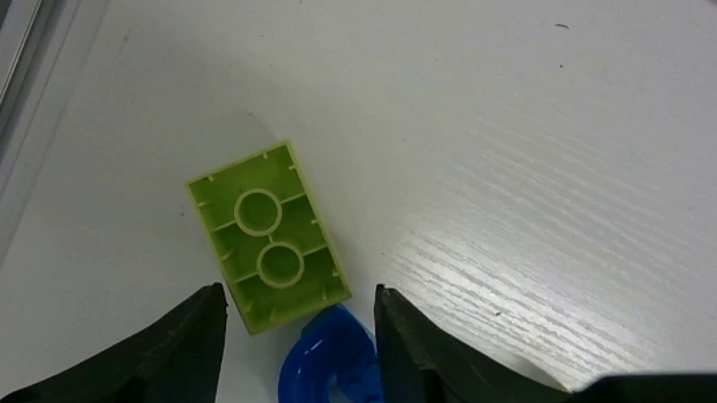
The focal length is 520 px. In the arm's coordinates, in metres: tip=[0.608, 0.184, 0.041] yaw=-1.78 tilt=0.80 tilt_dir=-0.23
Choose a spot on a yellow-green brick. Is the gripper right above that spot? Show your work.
Yellow-green brick: at (265, 238)
Where the gripper would land: (298, 296)
Error right in the picture ≈ -0.010 m
Error up in the picture ≈ 0.016 m
Picture right, in the arm's axes = (cos(yaw), sin(yaw)) = (cos(-1.78), sin(-1.78)) = (-0.208, -0.978)
Picture up, in the arm's axes = (-sin(yaw), cos(yaw)) = (0.978, -0.208)
Move = error right × picture right + error up × picture up = -0.010 × (-0.208, -0.978) + 0.016 × (0.978, -0.208) = (0.018, 0.006) m
Target = tip + move = (0.608, 0.184) + (0.018, 0.006) = (0.626, 0.190) m
Distance to move = √(0.018² + 0.006²) = 0.019 m
Lined up (within 0.02 m)? 0.019 < 0.02, so yes
